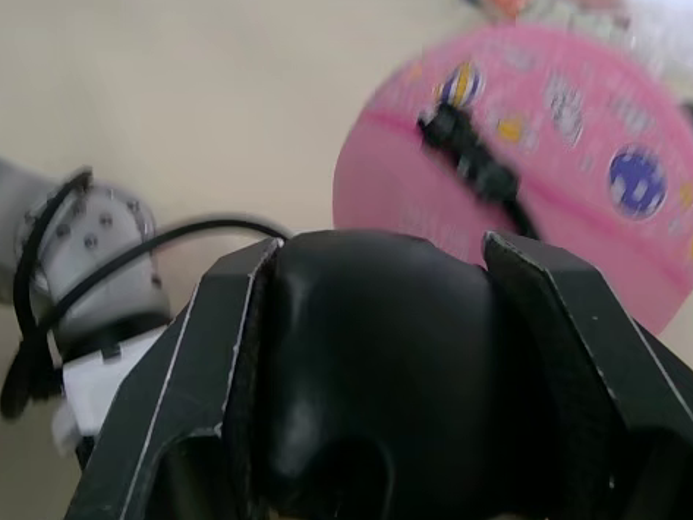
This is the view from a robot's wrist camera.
[request] Depth estimate for point (611, 361), please.
[a] 30mm
[b] 43mm
[c] 63mm
[d] 20mm
[reply] [c] 63mm
[request] Depth estimate for point (311, 293), please.
[a] 134mm
[b] 76mm
[reply] [b] 76mm
[request] Depth estimate for point (556, 106), please.
[a] 123mm
[b] 420mm
[c] 775mm
[d] 227mm
[reply] [d] 227mm
[request] Depth estimate for the black T-handle at (378, 406), please.
[a] 16mm
[b] 67mm
[c] 8mm
[d] 33mm
[reply] [b] 67mm
